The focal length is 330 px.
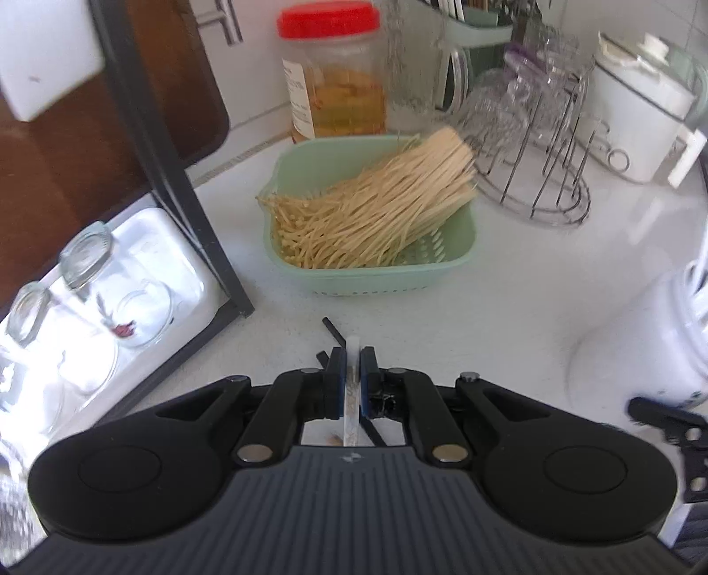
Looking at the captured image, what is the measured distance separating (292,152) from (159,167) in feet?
0.453

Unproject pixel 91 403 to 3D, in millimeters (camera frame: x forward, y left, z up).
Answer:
(173, 192, -92)

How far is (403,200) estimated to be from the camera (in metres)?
0.211

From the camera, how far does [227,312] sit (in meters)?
0.228

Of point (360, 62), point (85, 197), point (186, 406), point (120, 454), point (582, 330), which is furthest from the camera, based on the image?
point (360, 62)

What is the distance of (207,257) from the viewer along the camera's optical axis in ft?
0.586

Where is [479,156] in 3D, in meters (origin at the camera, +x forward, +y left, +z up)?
(0.342, -0.145, 0.139)

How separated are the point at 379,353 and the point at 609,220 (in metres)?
0.318

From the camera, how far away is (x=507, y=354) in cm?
21.9

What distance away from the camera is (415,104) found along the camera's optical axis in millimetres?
334

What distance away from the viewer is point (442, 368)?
216 mm

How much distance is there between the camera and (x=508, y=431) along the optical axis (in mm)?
63

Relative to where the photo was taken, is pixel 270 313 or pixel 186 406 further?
pixel 270 313

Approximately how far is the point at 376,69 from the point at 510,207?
0.623ft

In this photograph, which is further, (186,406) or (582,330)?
(582,330)

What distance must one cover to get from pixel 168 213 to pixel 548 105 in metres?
0.423

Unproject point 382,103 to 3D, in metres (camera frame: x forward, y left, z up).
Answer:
(0.295, -0.029, 0.173)

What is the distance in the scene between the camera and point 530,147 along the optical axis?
0.361m

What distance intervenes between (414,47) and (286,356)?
1.070ft

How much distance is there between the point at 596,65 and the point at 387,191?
0.407 metres

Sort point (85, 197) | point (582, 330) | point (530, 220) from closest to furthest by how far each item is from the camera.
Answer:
point (85, 197), point (582, 330), point (530, 220)

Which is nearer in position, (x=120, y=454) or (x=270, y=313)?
(x=120, y=454)

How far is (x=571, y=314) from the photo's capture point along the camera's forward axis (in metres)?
0.236
